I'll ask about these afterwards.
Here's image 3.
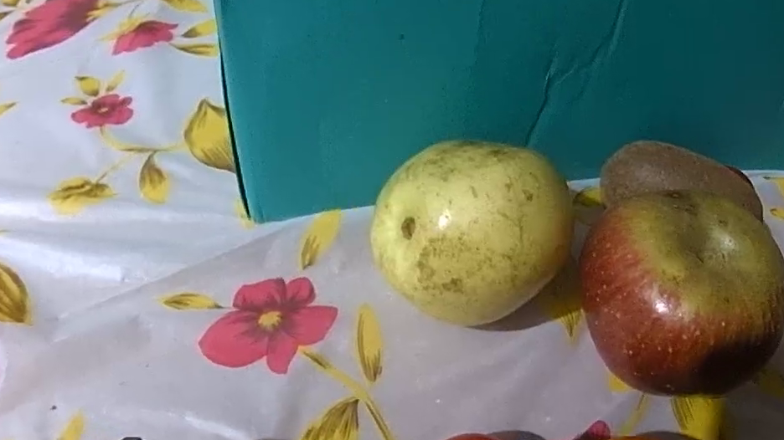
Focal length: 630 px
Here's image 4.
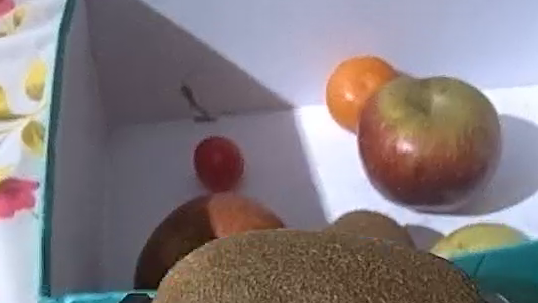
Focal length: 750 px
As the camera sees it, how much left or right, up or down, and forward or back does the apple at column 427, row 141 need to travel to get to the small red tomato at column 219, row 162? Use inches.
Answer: 3.8in left; 0.4in down; 1.6in forward
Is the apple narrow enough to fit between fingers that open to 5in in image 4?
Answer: Yes
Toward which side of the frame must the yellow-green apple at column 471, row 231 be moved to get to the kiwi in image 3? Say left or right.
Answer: Right
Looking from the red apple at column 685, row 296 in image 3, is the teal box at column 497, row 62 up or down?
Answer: Up
